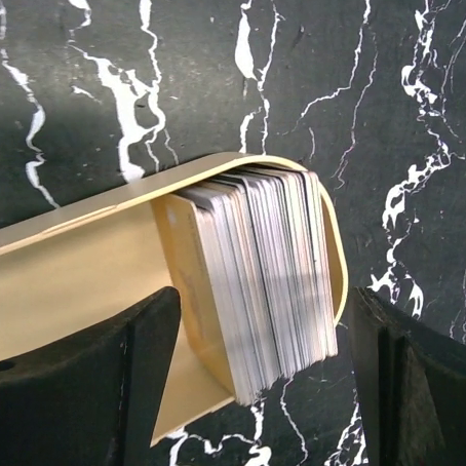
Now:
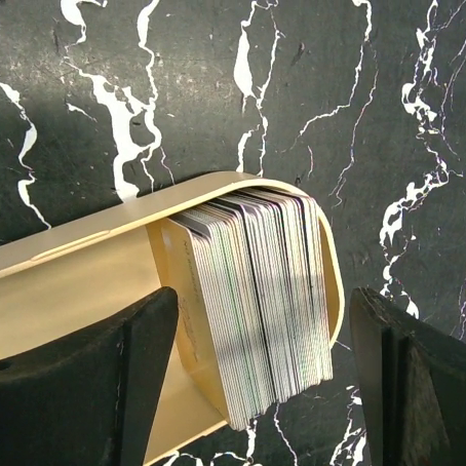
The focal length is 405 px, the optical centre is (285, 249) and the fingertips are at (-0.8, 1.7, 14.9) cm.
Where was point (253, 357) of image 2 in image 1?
[258, 334]
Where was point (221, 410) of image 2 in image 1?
[228, 387]
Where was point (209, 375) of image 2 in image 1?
[216, 355]
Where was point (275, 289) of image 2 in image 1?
[278, 264]
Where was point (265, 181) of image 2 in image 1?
[267, 157]
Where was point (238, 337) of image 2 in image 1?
[244, 315]
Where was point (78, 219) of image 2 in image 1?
[85, 198]
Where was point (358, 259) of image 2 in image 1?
[361, 241]
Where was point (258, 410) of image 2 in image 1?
[264, 384]
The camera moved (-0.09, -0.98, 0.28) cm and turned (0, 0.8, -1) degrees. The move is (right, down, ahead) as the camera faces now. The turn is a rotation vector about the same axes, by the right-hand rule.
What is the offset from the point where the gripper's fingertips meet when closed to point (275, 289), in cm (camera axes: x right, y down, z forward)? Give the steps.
Match in image 1: (278, 264)
Lens distortion: small
Corrected for the turn = (278, 264) rotated by (0, -0.8, 1) degrees = (272, 264)
Disparity in y = 264 − 289 = -25 px
Pixels from centre = 264 − 249 = 15 px
Depth = (focal length × move down − pixels from centre × move ahead) / disparity = (405 × (-0.98) − 15 × 0.28) / (-25) = (-396.9 − 4.2) / (-25) = -401.1 / (-25) = 16.0 cm
Right of the camera = (x − centre x) × depth / focal length = (275 − 285) × 16.0 / 405 = -0.4 cm
Down from the camera = (y − centre y) × depth / focal length = (289 − 249) × 16.0 / 405 = 1.6 cm
From the fingertips = (right, down, depth) − fingertips = (-0.4, 1.6, 16.0) − (-0.8, 1.7, 14.9) = (0.4, -0.1, 1.1) cm
Between the fingers? maybe
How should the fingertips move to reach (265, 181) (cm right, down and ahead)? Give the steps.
Match in image 1: (267, 157)
Lens distortion: small
Corrected for the turn = (267, 157) rotated by (0, -0.8, 1) degrees = (263, 157)
Disparity in y = 157 − 181 = -24 px
Pixels from centre = 157 − 249 = -92 px
Depth = (focal length × move down − pixels from centre × move ahead) / disparity = (405 × (-0.98) − (-92) × 0.28) / (-24) = (-396.9 − (-25.76)) / (-24) = -371.14 / (-24) = 15.5 cm
Right of the camera = (x − centre x) × depth / focal length = (265 − 285) × 15.5 / 405 = -0.8 cm
Down from the camera = (y − centre y) × depth / focal length = (181 − 249) × 15.5 / 405 = -2.6 cm
From the fingertips = (right, down, depth) − fingertips = (-0.8, -2.6, 15.5) − (-0.8, 1.7, 14.9) = (0.0, -4.3, 0.6) cm
Between the fingers? no
